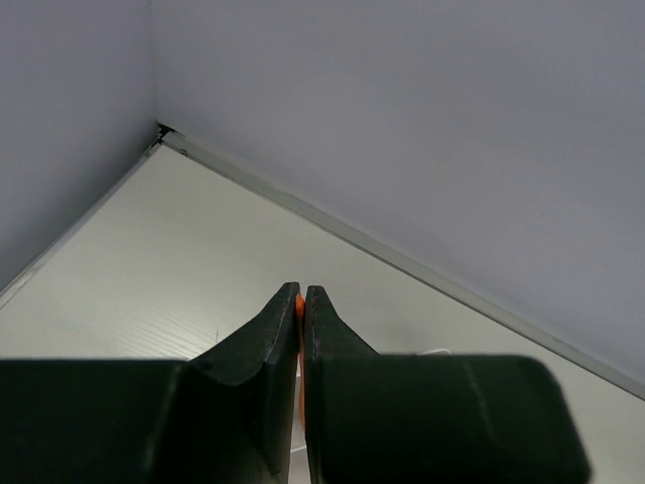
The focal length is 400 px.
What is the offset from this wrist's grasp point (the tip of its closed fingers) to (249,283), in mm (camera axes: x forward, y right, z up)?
(309, -75, -25)

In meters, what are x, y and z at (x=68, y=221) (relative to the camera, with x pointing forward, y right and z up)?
(0.454, -0.292, 0.031)

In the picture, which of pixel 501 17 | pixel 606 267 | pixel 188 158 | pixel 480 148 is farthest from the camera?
pixel 188 158

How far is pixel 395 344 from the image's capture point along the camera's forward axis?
0.47m

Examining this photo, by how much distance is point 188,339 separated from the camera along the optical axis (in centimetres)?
40.9

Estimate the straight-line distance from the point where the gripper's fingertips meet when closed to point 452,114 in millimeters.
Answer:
301

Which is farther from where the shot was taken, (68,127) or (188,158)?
(188,158)

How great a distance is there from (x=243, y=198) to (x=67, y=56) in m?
0.23

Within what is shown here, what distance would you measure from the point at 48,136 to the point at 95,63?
8.7 centimetres

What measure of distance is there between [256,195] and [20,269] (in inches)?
10.76

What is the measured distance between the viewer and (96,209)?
1.511ft

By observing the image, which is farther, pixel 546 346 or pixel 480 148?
pixel 546 346

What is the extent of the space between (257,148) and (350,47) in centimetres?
19.4

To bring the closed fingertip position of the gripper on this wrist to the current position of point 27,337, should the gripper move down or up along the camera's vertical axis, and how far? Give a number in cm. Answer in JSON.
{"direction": "down", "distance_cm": 6.8}

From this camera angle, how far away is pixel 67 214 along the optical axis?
0.45m

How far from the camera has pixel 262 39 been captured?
0.40 metres

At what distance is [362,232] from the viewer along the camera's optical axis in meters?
0.55

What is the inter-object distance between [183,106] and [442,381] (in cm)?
55.0

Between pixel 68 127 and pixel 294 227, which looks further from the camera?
pixel 294 227

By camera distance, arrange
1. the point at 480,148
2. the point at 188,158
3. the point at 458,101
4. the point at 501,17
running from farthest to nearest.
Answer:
the point at 188,158
the point at 480,148
the point at 458,101
the point at 501,17

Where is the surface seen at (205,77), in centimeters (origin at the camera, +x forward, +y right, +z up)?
(46.2, -13.4, 20.2)

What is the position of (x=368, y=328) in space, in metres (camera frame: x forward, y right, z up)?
(0.472, 0.059, -0.096)

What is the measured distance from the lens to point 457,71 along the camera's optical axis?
1.129 ft

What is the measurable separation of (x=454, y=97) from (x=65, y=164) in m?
0.41

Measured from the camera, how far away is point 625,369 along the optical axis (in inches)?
21.59

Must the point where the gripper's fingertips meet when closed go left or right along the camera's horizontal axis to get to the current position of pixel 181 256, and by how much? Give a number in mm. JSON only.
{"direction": "left", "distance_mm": 152}

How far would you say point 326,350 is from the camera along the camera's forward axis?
3.31 inches
